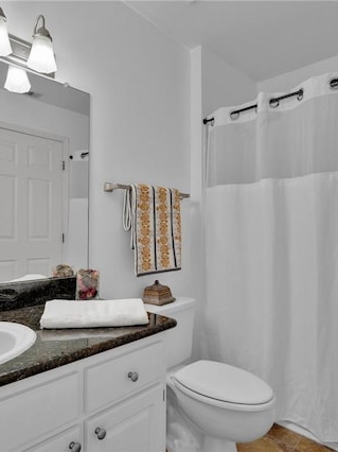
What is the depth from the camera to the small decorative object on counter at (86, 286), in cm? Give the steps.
Edge pixels: (87, 268), (87, 299)
Real size across the view ≈ 15.2 cm
Size in the image = 299 - 268 = 31 px
Focal length ≈ 320 px
Distance = focal length · real size / size in the image = 320 · 15.2 / 31 = 156.9 cm
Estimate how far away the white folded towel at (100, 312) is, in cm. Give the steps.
Edge pixels: (41, 314), (147, 312)
Real size across the view ≈ 38.4 cm
Size in the image = √((147 - 41)² + (314 - 312)²) = 106 px
Distance = focal length · real size / size in the image = 320 · 38.4 / 106 = 115.9 cm
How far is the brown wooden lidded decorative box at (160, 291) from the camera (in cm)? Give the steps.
Edge pixels: (142, 299), (175, 299)
Real size across the view ≈ 18.9 cm
Size in the image = 175 - 142 = 33 px
Distance = focal length · real size / size in the image = 320 · 18.9 / 33 = 183.3 cm
